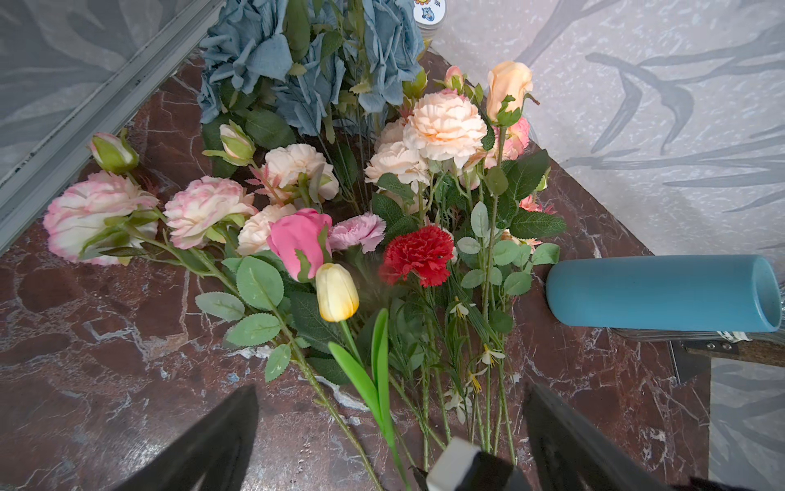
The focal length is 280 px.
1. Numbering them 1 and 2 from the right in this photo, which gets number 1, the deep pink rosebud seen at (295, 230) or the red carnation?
the red carnation
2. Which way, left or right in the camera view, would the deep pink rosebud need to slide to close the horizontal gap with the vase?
right
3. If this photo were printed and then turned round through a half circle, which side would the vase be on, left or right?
left
